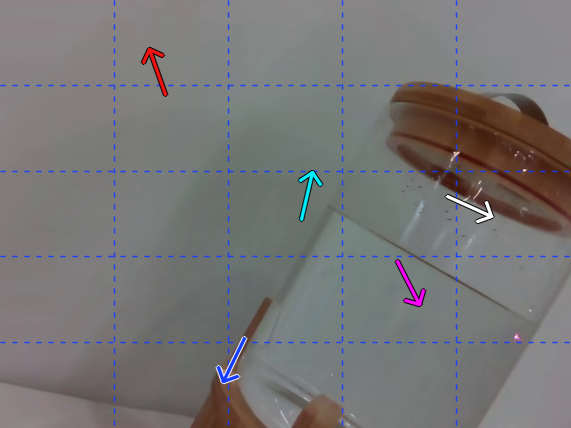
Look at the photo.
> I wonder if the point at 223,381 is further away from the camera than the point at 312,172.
Nope.
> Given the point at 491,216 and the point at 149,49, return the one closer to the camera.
The point at 491,216.
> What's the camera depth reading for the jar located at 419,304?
28.8 cm.
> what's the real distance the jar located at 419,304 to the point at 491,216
5.9 cm.
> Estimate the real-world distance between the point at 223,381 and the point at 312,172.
19.1 cm.
